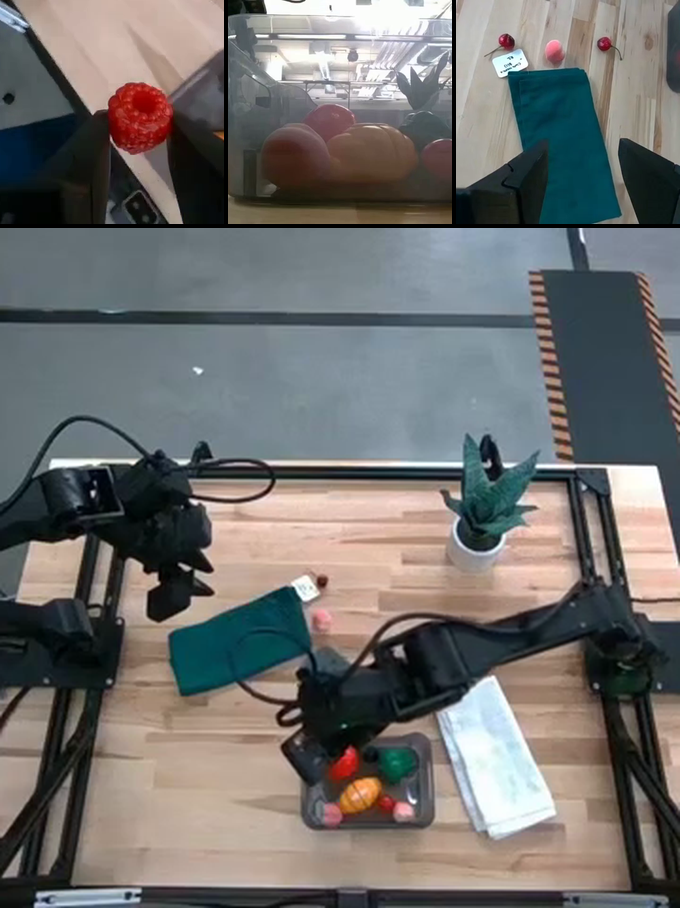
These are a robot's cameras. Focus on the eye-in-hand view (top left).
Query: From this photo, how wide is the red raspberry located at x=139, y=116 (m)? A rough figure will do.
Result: 0.02m
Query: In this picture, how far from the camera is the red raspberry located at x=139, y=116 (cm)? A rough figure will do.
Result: 10cm
